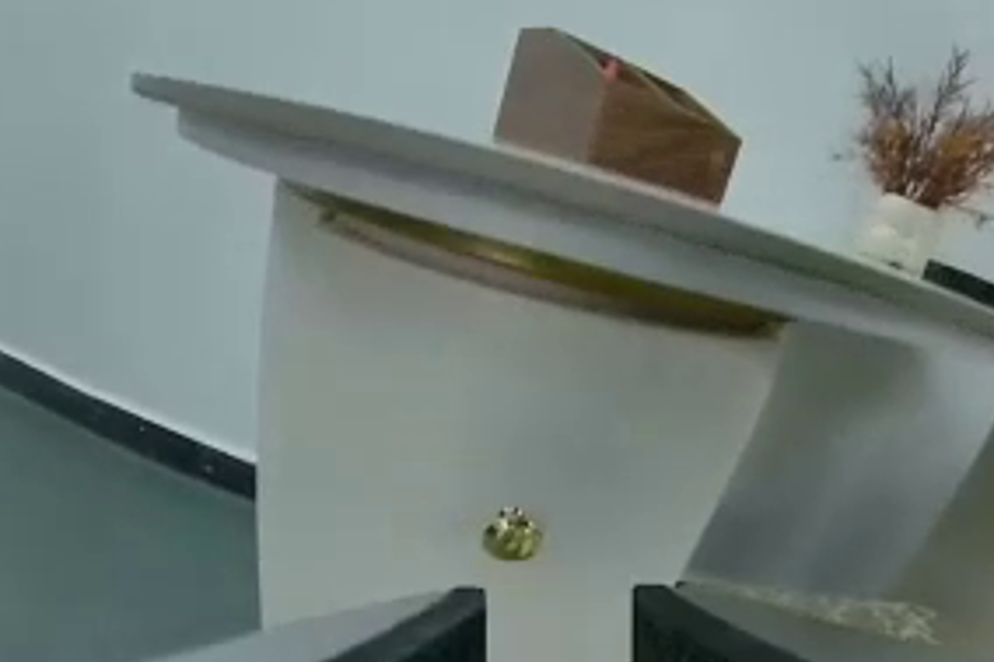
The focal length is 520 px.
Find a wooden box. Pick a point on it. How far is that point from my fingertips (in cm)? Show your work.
Where the fingertips would meet: pixel (593, 574), depth ≈ 11.0 cm
Wooden box: pixel (579, 103), depth ≈ 42.7 cm
Ahead = object depth - fingertip depth = 42.7 - 11.0 = 31.7 cm
Right of the fingertips ≈ 1.1 cm
Down from the fingertips ≈ -24.9 cm
Distance = √(ahead² + right² + down²) = √(31.7² + 1.1² + (-24.9)²) = 40.3 cm
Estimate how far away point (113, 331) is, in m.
0.886
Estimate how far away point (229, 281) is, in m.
0.839
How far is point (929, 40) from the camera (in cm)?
64.9
